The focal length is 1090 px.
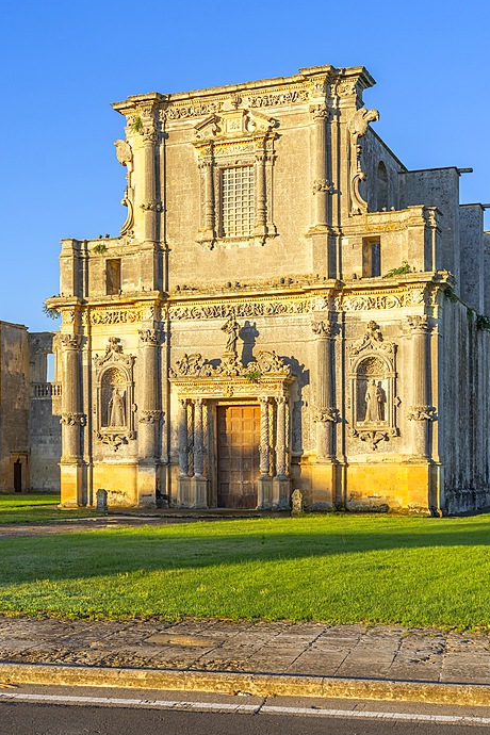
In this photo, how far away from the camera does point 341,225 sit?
32333mm

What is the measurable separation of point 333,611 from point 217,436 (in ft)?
73.0

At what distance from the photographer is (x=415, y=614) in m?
11.1

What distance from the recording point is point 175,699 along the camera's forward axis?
8.39 m

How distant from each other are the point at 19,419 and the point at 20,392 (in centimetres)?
123

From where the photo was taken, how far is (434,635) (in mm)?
10212

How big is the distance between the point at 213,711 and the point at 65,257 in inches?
1121

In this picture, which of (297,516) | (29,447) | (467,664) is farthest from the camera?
(29,447)

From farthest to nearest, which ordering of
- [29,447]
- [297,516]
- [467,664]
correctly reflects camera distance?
[29,447]
[297,516]
[467,664]

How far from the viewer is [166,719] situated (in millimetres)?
7791

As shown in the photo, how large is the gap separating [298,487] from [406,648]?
22407 millimetres

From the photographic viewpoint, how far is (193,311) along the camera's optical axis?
33.7 m

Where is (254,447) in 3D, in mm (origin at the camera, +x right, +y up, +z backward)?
(273, -2433, -33018)

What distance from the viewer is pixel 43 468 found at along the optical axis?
161 feet

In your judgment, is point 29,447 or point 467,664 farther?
point 29,447

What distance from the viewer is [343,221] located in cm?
3233

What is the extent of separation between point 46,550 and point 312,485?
14.4 m

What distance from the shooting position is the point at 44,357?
50951 millimetres

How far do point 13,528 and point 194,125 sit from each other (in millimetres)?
14882

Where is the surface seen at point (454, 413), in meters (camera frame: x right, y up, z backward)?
(6.43, -1.42, -33.49)

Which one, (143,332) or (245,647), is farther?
(143,332)

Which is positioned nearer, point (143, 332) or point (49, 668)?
point (49, 668)

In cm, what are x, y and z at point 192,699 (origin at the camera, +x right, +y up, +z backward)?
(-40, -253, -837)
